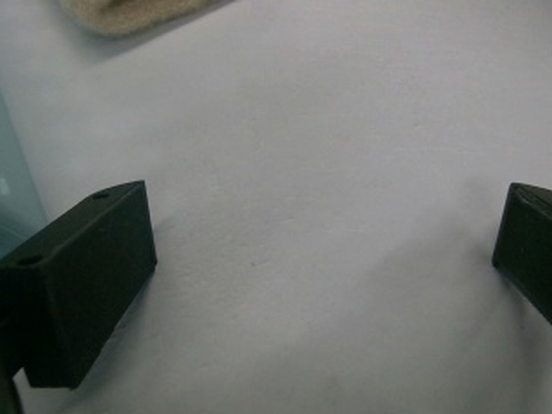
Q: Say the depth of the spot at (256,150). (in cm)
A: In camera coordinates, the spot at (256,150) has a depth of 11.3 centimeters.
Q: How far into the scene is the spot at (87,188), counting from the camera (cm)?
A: From the viewpoint of this photo, the spot at (87,188) is 11.0 centimeters away.
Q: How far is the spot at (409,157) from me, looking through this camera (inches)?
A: The spot at (409,157) lies at roughly 4.3 inches from the camera.
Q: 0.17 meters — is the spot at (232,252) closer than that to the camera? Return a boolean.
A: true
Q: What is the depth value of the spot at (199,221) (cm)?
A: The distance from the camera to the spot at (199,221) is 10.4 centimeters.
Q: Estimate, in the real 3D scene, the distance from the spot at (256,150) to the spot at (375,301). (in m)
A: In the real scene, the spot at (256,150) and the spot at (375,301) are separated by 0.055 meters, point to point.
